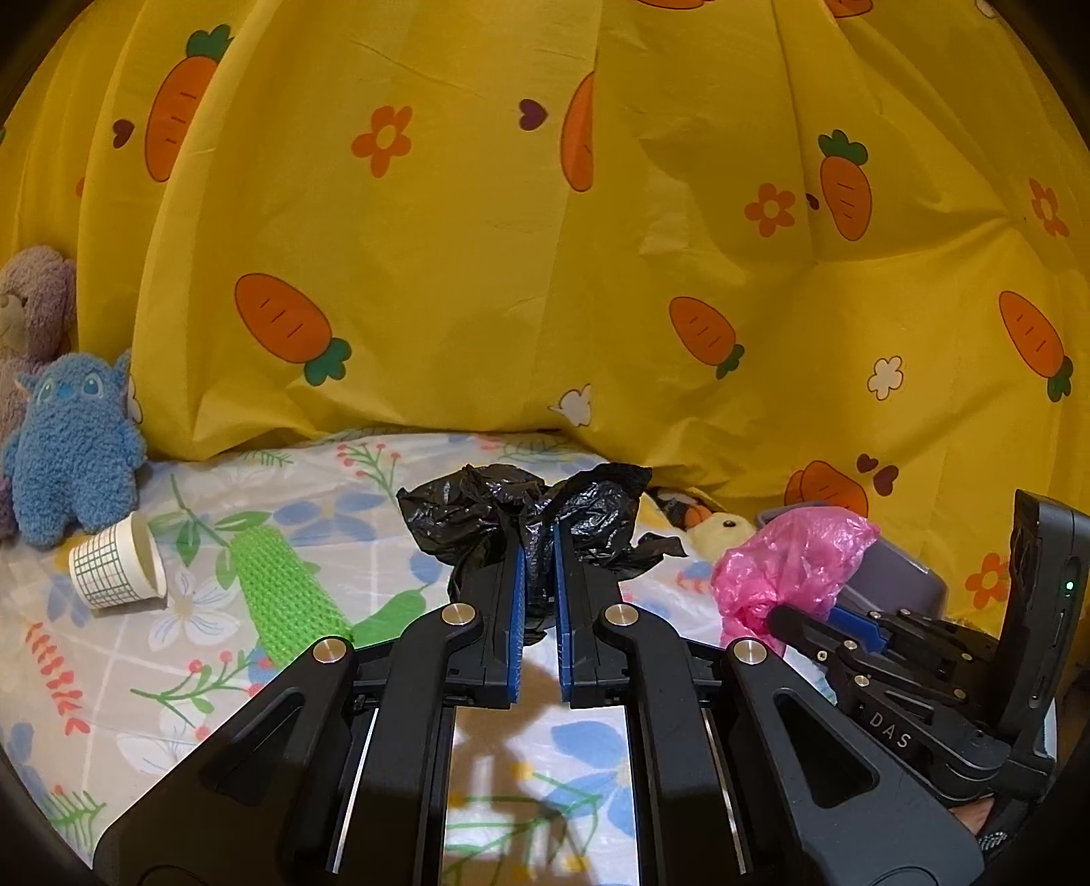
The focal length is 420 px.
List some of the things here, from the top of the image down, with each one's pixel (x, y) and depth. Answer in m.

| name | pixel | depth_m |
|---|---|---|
| yellow plush toy | [710, 538] | 0.504 |
| green knitted toy | [289, 610] | 0.222 |

